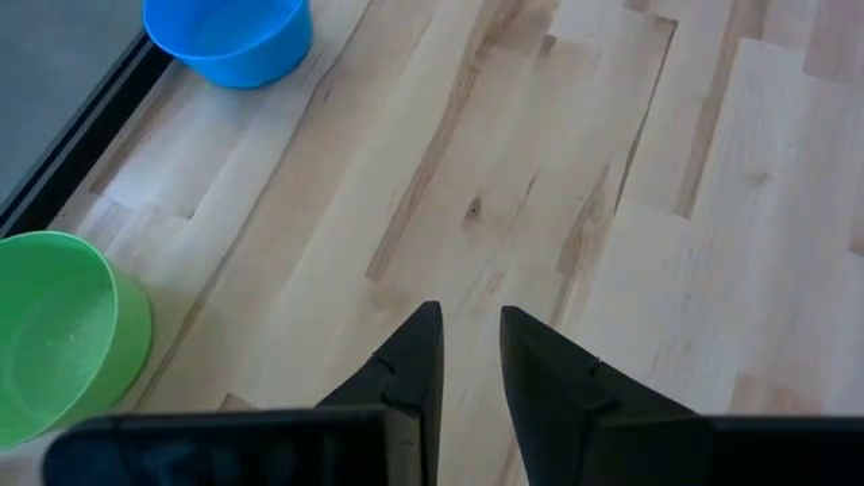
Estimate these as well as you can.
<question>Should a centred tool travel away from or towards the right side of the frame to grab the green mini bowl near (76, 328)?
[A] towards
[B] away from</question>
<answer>[B]</answer>
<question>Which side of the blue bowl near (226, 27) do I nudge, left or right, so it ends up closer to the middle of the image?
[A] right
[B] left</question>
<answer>[B]</answer>
